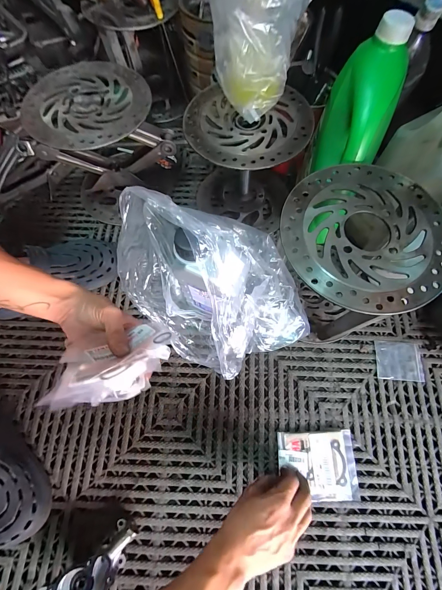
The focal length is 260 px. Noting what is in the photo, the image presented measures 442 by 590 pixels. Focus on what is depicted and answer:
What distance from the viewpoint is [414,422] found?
437 millimetres

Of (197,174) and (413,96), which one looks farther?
(197,174)

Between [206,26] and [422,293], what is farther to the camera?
[206,26]

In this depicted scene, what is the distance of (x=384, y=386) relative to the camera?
46.1 centimetres

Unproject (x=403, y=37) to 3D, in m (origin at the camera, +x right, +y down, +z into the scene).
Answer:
(0.228, -0.319, 0.322)

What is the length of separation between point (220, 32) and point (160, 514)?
0.736m

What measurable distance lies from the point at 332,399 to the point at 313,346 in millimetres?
100

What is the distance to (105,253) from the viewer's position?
535 millimetres

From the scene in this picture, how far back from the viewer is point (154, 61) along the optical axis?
0.914m

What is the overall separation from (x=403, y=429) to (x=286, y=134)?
1.791 ft

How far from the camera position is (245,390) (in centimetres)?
46.9

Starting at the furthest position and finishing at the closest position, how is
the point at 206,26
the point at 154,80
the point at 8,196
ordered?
the point at 154,80
the point at 8,196
the point at 206,26

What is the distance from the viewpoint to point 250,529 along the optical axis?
0.314 meters

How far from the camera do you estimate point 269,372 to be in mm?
478

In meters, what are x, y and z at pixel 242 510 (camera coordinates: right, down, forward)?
(0.030, 0.289, 0.336)

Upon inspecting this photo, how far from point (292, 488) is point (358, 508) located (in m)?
0.155

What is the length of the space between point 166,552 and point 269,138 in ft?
2.198

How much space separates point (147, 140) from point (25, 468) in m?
0.606

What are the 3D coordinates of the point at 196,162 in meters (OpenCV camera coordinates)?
(-0.060, -0.335, 0.673)

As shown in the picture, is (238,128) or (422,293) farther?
(238,128)

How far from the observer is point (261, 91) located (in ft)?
1.388

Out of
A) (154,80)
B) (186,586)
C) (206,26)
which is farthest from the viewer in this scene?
(154,80)

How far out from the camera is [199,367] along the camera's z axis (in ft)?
1.586
